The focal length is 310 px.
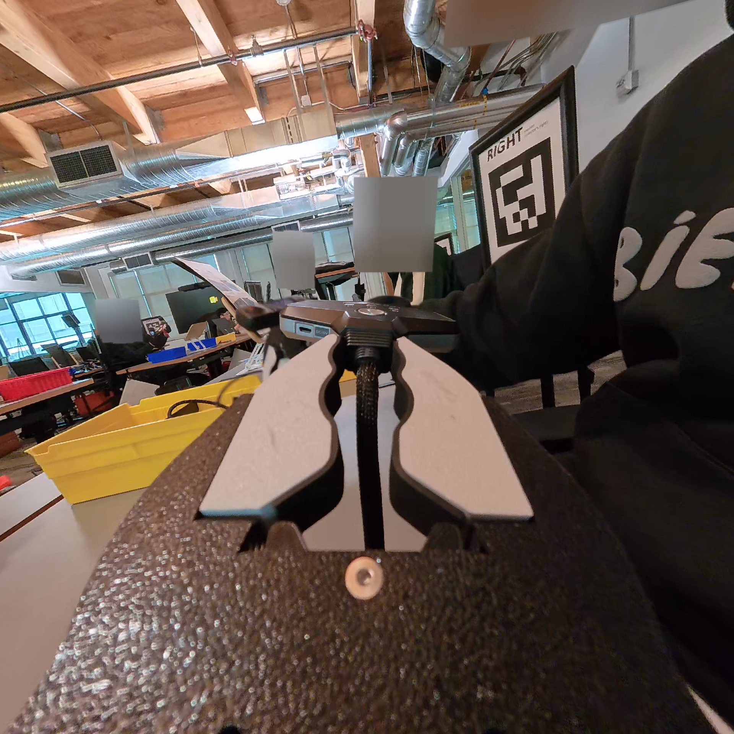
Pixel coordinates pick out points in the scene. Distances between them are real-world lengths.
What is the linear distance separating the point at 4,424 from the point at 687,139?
2.483 metres

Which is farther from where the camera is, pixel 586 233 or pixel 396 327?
pixel 586 233

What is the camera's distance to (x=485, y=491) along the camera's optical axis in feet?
0.217

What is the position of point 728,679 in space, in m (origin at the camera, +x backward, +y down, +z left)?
(-0.166, 0.168, -0.194)

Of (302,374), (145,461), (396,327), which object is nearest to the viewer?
(302,374)

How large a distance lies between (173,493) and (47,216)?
6845mm

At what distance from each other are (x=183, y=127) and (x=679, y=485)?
505.9 cm

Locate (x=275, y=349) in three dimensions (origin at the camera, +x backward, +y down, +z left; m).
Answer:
(-0.509, -0.029, 0.151)

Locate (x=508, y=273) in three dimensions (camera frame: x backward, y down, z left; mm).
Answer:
(-389, -118, -179)

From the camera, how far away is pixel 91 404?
4.542 m

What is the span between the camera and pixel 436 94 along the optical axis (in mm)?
3115

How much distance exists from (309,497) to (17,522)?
0.668 metres

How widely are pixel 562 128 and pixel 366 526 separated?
0.653 m

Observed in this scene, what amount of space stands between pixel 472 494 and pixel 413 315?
0.115m

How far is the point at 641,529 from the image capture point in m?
0.216

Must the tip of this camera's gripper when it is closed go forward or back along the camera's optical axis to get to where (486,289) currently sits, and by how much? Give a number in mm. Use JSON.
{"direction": "forward", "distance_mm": 266}

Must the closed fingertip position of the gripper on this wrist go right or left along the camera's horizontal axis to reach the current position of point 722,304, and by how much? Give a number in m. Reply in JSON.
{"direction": "right", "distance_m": 0.231}

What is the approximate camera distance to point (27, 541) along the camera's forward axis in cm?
40.0

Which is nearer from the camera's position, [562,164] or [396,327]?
[396,327]

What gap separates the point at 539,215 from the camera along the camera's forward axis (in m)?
0.570

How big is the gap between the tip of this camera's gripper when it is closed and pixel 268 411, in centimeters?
6.7

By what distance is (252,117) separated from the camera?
340.6cm

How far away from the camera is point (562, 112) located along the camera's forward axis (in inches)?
18.93

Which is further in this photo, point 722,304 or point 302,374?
point 722,304

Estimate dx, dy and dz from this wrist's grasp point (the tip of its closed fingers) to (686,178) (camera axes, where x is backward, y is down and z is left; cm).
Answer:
(-8.4, -12.8, -23.6)

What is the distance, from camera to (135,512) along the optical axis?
0.062m

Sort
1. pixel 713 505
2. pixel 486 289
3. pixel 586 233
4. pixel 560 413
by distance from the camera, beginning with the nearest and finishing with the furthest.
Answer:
1. pixel 713 505
2. pixel 586 233
3. pixel 486 289
4. pixel 560 413
